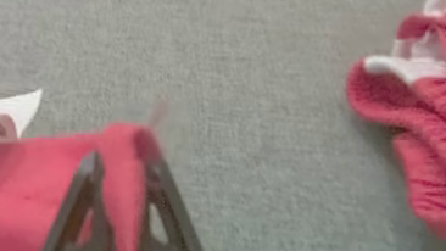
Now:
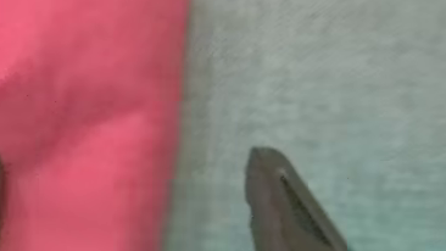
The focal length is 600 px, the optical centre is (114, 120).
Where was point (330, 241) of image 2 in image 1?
on the gripper
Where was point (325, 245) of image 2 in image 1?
on the gripper
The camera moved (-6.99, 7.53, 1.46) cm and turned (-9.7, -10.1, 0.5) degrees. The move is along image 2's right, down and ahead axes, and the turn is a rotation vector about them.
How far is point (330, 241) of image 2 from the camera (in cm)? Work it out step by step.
Same point in image 1: it moves with the camera, so can't triangulate
Depth by eye: about 8.6 cm
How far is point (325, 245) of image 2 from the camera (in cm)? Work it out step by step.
Same point in image 1: it moves with the camera, so can't triangulate
Depth by eye: about 8.5 cm
